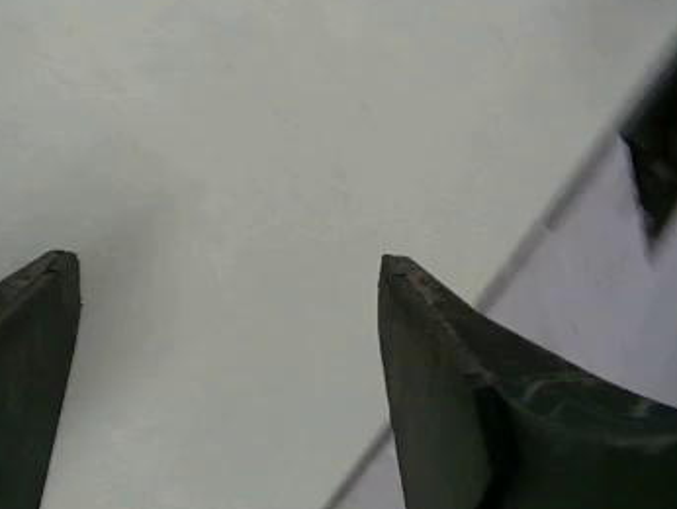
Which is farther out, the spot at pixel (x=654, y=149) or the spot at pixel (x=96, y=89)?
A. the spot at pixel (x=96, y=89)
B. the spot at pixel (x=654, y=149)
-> B.
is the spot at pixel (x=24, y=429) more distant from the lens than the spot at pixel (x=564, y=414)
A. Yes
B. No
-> A.
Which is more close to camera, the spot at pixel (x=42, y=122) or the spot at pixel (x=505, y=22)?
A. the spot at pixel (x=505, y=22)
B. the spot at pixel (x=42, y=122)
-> B.
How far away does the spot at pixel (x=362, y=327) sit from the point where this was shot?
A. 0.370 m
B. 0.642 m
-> A.
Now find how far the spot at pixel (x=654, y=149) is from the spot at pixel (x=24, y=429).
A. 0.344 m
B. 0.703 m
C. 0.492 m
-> C.
